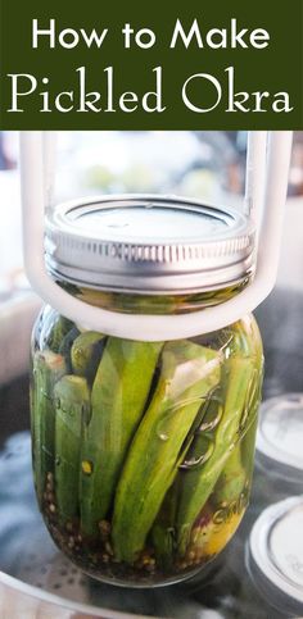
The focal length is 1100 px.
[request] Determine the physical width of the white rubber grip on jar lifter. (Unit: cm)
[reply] 8.8 cm
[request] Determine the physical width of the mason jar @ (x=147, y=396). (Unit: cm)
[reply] 8.0 cm
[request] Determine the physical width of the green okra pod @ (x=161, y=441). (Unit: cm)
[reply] 1.6 cm
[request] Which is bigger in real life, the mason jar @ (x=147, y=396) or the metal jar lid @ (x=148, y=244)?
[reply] the mason jar
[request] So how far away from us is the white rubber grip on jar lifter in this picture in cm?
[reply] 36.8 cm
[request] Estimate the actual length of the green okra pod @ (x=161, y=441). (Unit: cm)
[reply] 7.9 cm
